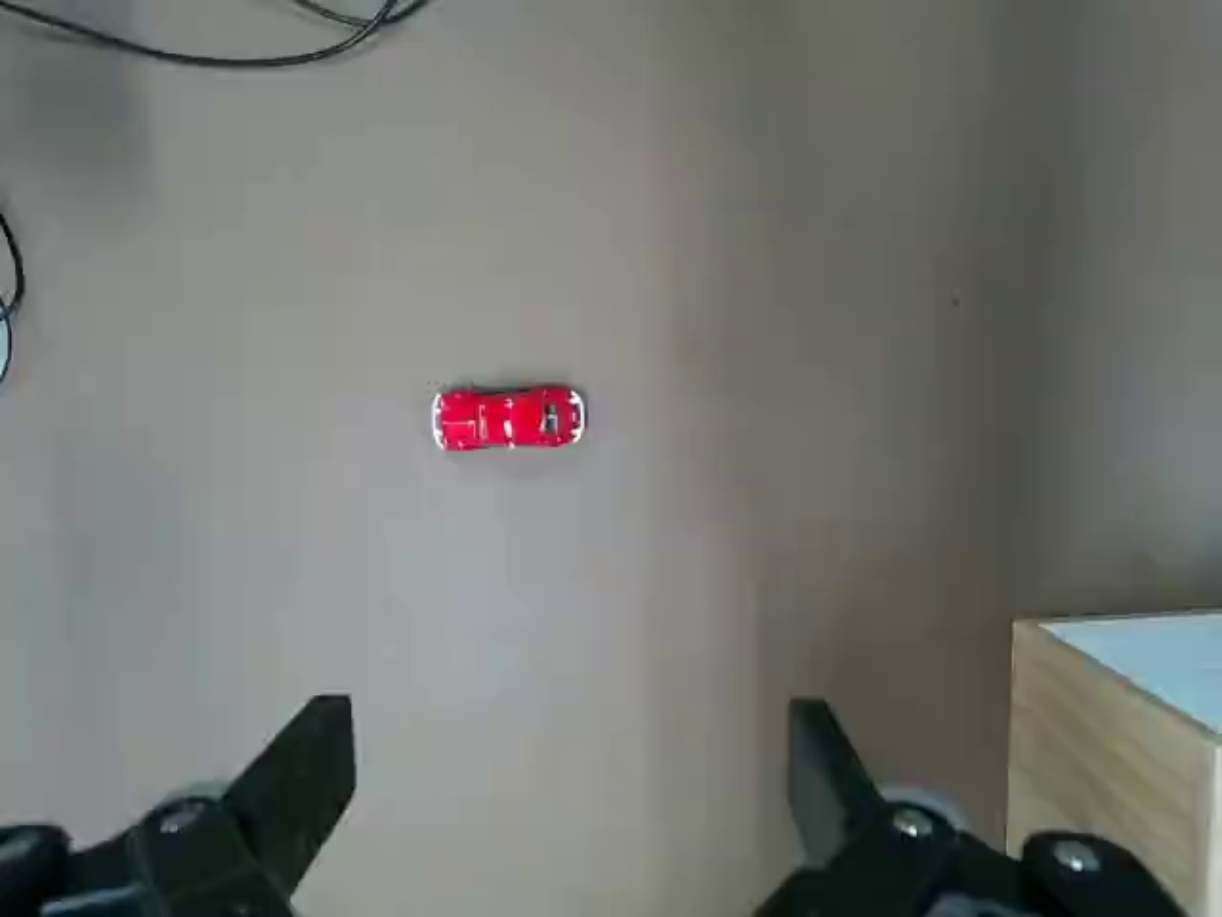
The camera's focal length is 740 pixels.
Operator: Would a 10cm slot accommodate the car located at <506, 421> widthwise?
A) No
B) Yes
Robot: B) Yes
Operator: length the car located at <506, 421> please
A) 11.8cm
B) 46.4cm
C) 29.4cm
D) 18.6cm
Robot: A) 11.8cm
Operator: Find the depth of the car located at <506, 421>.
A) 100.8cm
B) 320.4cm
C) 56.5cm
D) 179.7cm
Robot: C) 56.5cm
